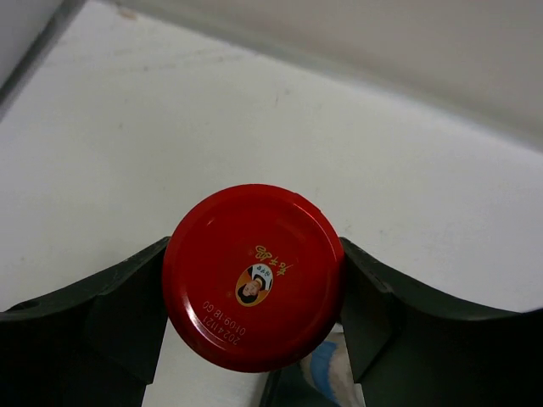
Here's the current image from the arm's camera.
Q: Now find how far pixel (x=166, y=245) is from pixel (x=32, y=64). Report lengths in millimeters. Digits only.
A: 424
Q: Is the round red-lidded jar at (x=253, y=275) nearer than 200 mm to the camera or not? Yes or no?
A: yes
Q: So how far away from us is pixel (x=166, y=245) in this picture, in millimeters? Digits only.
A: 130
Q: depth of pixel (x=482, y=146)
Report lengths in millimeters. Digits only.
A: 469
Q: From where this photo was taken, how far away is pixel (x=32, y=64), in millimeters? Digits only.
A: 409
Q: Can you tell how far pixel (x=101, y=129) is from the camera, in millimeters? Digits only.
A: 391
Q: Along the viewing direction, how far away is pixel (x=159, y=188), in millimeters? Digits only.
A: 377
